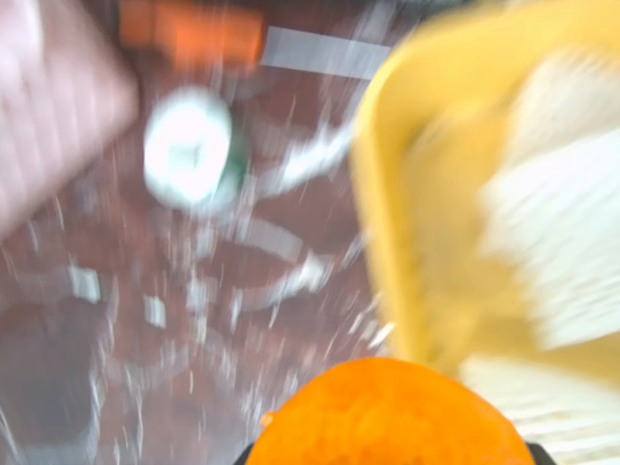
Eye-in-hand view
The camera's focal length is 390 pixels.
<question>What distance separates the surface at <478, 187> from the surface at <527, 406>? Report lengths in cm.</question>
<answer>11.6 cm</answer>
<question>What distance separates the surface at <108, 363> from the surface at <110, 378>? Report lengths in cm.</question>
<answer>0.9 cm</answer>
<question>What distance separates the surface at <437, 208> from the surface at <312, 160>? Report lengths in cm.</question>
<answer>8.6 cm</answer>
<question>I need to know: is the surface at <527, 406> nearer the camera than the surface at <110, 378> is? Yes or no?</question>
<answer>yes</answer>
